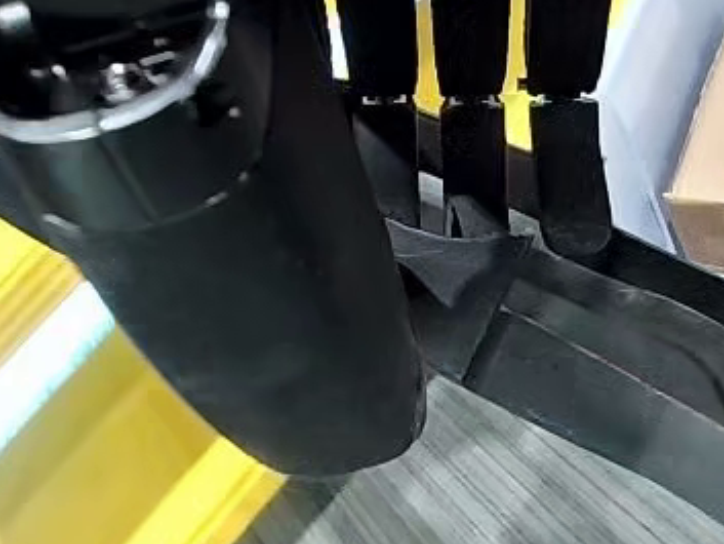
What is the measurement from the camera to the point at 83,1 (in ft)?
0.192

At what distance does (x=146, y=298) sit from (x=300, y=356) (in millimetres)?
20

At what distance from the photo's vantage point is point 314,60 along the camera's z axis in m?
0.068

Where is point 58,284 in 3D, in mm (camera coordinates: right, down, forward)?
(-193, 6, 414)

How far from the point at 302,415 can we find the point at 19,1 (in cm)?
6.1

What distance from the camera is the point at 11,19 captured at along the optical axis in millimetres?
62

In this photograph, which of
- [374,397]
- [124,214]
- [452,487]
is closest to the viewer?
[124,214]

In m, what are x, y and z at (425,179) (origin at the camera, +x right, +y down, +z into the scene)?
(0.014, -0.021, 0.136)

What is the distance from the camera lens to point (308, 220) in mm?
71

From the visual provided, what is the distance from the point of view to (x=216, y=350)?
0.256 ft

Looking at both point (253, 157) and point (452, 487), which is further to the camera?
point (452, 487)

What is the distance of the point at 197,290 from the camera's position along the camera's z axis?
71 millimetres

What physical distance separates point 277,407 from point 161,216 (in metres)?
0.035

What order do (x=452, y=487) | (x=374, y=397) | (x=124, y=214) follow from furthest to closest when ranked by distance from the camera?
(x=452, y=487) > (x=374, y=397) > (x=124, y=214)

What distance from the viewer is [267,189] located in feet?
0.215

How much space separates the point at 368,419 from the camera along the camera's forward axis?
0.098 meters

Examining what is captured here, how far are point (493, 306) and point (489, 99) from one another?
0.142ft

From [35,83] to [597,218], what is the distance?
0.103 m

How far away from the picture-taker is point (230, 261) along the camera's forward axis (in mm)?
69

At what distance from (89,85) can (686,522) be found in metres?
0.831

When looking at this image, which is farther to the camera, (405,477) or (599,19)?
(405,477)

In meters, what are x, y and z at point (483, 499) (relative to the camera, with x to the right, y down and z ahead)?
(0.167, 0.308, 0.876)

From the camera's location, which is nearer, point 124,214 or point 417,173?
point 124,214
